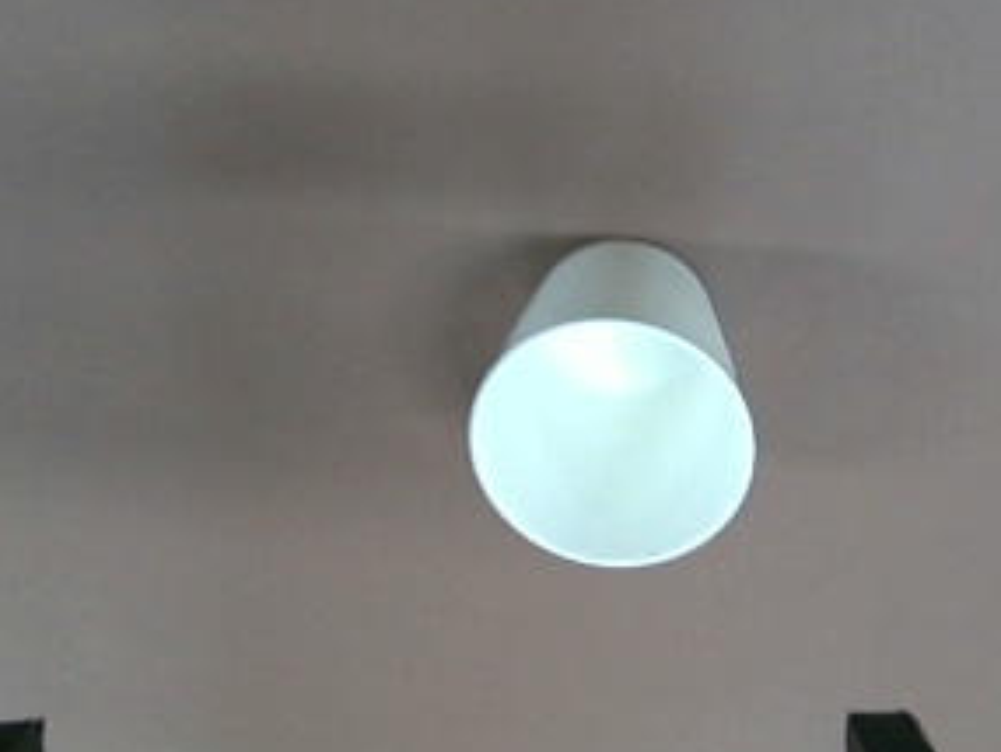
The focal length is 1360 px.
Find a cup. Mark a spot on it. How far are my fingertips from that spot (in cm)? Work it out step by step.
Where the fingertips would meet: at (447, 736), depth ≈ 16.4 cm
Cup: at (642, 498), depth ≈ 39.0 cm
Forward = object depth - fingertip depth = 39.0 - 16.4 = 22.6 cm
Right of the fingertips ≈ 4.1 cm
Down from the fingertips ≈ 1.4 cm
Straight-line distance = sqrt(forward^2 + right^2 + down^2) = sqrt(22.6^2 + 4.1^2 + 1.4^2) = 23.0 cm
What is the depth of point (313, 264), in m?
0.437
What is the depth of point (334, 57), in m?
0.410
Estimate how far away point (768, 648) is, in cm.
47.6
